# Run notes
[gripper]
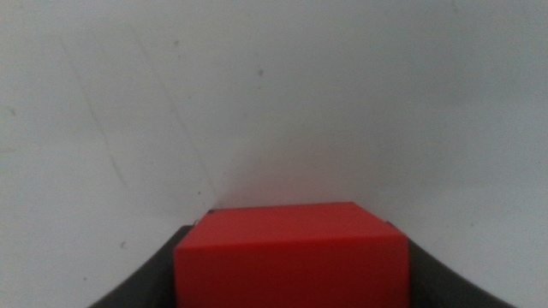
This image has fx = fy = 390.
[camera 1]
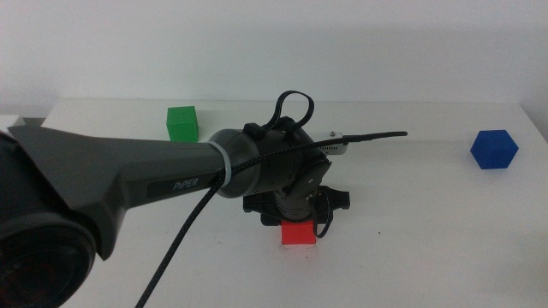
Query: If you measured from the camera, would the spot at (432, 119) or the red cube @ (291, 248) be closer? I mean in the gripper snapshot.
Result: The red cube @ (291, 248)
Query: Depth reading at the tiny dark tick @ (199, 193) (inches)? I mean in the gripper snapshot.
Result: About 5.3 inches
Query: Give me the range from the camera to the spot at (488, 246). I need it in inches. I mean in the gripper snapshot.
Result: About 5.9 inches
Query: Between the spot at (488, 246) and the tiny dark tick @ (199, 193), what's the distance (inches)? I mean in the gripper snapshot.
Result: About 4.4 inches
